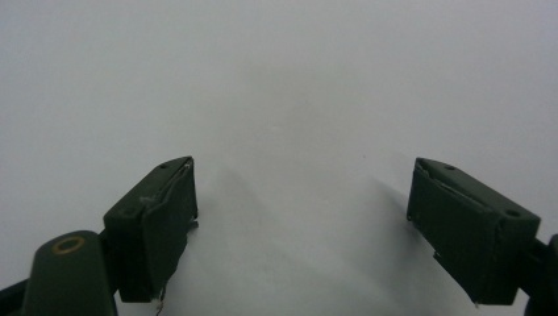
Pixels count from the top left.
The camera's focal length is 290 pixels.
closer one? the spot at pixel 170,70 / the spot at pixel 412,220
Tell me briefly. Looks like the spot at pixel 412,220.
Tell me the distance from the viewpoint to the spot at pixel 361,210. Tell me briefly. Its depth is about 4 inches.
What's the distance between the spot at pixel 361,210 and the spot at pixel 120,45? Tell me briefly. I get 6 inches.
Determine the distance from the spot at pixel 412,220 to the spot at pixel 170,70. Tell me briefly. The distance is about 5 inches.
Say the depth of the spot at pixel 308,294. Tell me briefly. The spot at pixel 308,294 sits about 4 inches away.
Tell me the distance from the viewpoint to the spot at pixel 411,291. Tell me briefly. The spot at pixel 411,291 sits about 4 inches away.
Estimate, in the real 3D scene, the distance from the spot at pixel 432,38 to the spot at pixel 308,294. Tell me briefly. Approximately 6 inches.
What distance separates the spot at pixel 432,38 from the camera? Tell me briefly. Roughly 6 inches from the viewpoint.
